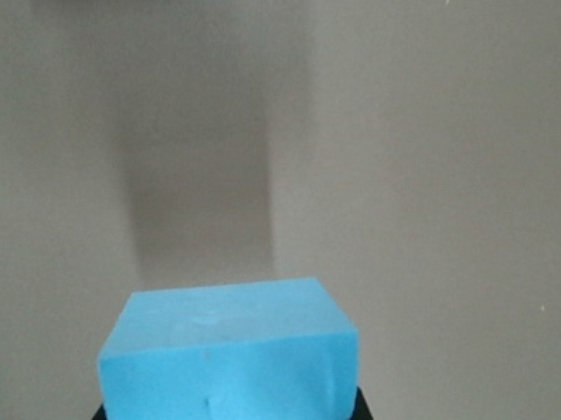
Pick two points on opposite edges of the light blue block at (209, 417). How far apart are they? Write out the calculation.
Physical size: about 5.7 cm
Edge pixels: (108, 417), (347, 417)
Apparent size = 347 - 108 = 239 px
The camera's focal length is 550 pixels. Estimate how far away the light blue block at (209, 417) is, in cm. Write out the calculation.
Distance from the camera = focal length * physical size / apparent size = 550 * 5.7 / 239 = 13.1 cm
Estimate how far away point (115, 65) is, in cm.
23.9
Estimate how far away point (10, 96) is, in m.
0.237
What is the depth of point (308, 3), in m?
0.245
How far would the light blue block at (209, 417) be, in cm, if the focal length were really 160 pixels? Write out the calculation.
Distance from the camera = focal length * physical size / apparent size = 160 * 5.7 / 239 = 3.8 cm
